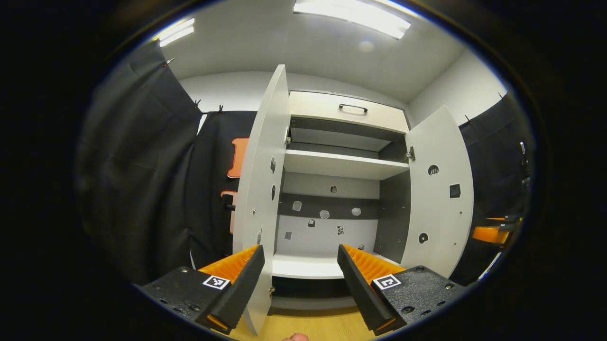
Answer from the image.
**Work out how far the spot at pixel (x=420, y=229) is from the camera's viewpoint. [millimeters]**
355 mm

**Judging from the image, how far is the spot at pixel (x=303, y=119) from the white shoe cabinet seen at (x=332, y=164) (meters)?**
0.218 m

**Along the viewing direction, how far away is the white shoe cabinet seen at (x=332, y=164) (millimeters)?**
537 mm

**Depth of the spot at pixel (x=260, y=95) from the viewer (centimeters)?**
164.5 cm

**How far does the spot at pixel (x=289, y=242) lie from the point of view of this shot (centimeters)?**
68.0 cm

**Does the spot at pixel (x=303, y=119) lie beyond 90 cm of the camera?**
no

